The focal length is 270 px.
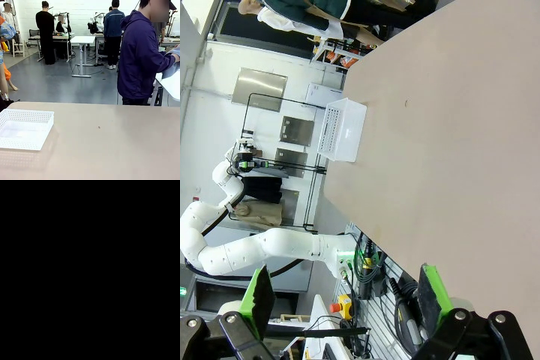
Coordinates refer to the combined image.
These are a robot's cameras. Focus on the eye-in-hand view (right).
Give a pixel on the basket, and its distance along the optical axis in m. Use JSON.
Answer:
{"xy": [341, 130], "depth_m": 0.843}

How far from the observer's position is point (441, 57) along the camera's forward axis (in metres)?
0.518

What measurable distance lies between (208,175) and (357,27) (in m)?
2.984

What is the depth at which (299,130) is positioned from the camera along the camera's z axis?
13.423 ft

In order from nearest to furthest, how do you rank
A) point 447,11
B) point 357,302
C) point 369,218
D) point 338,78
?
point 447,11 → point 369,218 → point 357,302 → point 338,78

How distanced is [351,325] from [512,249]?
811 millimetres

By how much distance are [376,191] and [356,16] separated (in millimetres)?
1641

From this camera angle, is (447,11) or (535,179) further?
(447,11)

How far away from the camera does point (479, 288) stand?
0.351 m

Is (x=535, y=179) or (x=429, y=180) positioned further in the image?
(x=429, y=180)

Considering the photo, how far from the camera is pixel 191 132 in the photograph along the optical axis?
3437 millimetres

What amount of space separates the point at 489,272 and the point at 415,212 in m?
0.222

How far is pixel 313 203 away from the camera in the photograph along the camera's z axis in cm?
439.3

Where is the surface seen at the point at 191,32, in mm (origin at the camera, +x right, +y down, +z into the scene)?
(-2105, -1911, 2636)

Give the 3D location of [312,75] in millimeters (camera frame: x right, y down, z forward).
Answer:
(-727, -1640, 4004)

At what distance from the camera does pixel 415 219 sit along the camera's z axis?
537 mm

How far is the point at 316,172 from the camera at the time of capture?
14.132 feet

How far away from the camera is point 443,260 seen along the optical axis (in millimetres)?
438
